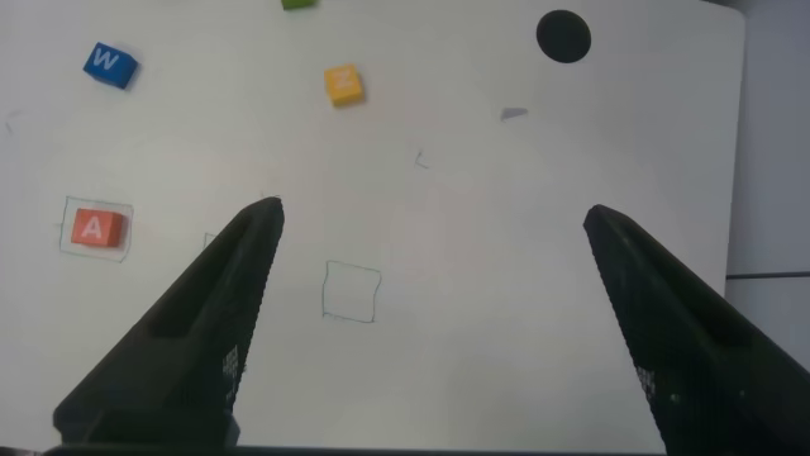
**Does the square at 352,280 measure less than 10cm from side to side?
a: No
b: Yes**
b: Yes

**what is distance between the square at 352,280 and the block at 110,65
a: 28cm
b: 13cm**
a: 28cm

